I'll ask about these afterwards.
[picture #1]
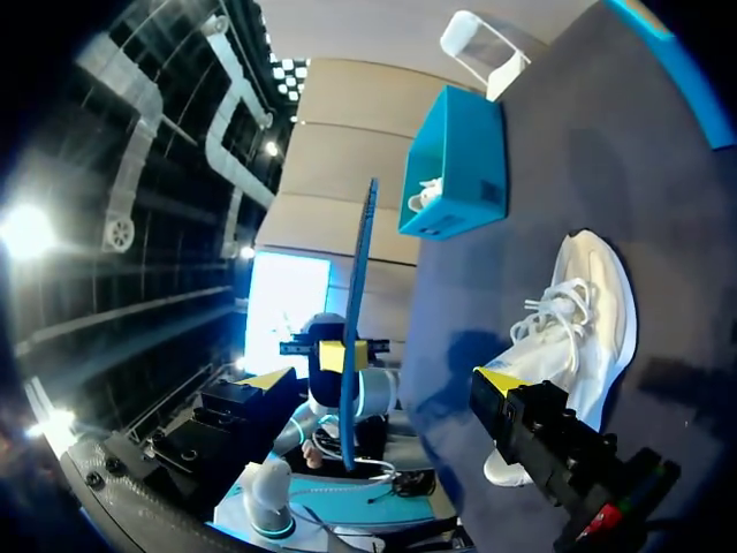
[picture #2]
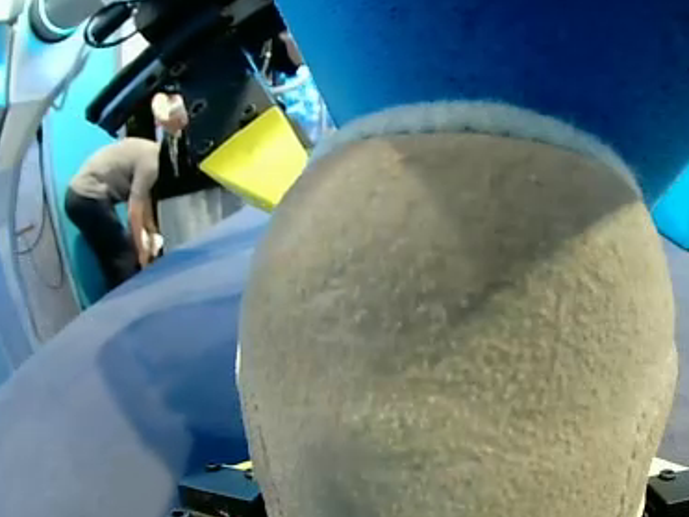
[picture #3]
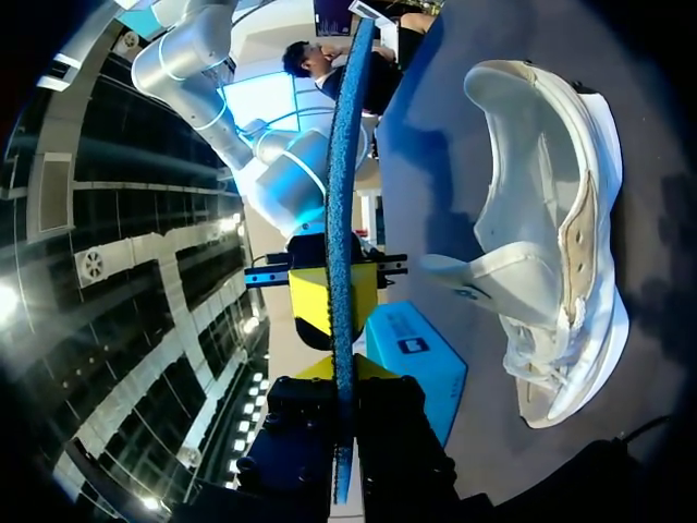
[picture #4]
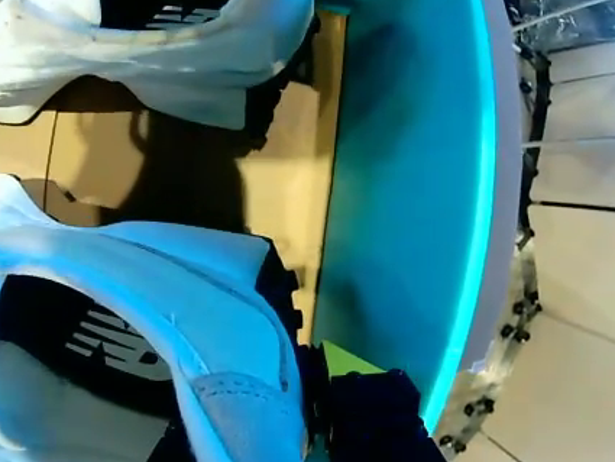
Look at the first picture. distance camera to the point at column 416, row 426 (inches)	29
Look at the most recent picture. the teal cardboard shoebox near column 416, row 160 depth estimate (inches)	5
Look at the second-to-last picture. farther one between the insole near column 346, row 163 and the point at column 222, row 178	point at column 222, row 178
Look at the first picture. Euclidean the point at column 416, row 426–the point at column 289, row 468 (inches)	18
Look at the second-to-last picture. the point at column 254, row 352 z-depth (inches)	223
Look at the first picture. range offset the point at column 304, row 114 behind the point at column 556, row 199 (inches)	66
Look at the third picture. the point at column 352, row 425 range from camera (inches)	3
